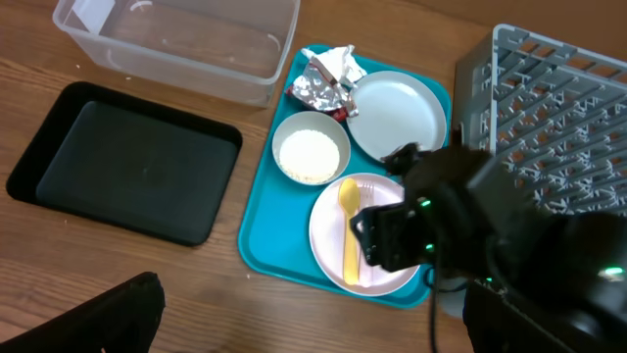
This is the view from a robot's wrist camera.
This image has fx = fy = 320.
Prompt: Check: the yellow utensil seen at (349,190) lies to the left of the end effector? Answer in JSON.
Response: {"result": false}

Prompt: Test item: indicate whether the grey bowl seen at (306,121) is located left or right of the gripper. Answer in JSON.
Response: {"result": "left"}

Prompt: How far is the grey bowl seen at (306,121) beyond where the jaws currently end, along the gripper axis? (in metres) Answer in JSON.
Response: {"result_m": 0.431}

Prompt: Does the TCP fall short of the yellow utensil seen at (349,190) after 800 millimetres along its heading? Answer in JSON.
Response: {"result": false}

